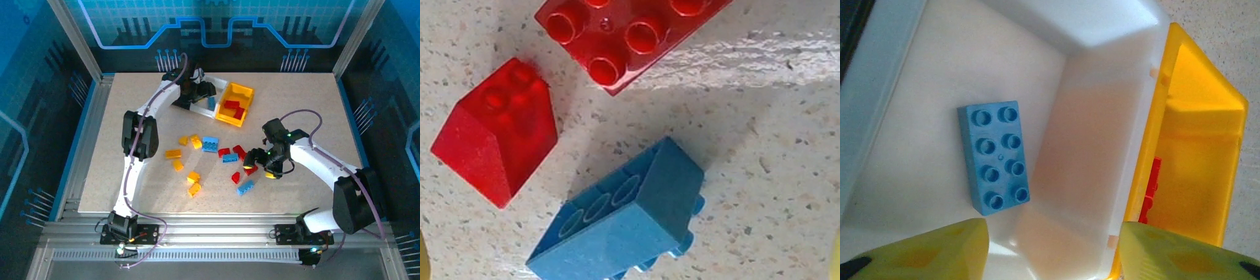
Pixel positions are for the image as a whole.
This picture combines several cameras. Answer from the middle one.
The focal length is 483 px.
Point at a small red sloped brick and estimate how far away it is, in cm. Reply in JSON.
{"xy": [496, 128], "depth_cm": 14.6}
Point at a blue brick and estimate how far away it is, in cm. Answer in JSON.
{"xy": [619, 220], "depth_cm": 14.1}
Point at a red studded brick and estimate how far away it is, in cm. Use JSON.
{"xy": [643, 5], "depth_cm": 11.7}
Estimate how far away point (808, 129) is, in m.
0.139
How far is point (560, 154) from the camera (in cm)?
18.4
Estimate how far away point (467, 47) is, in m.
0.175
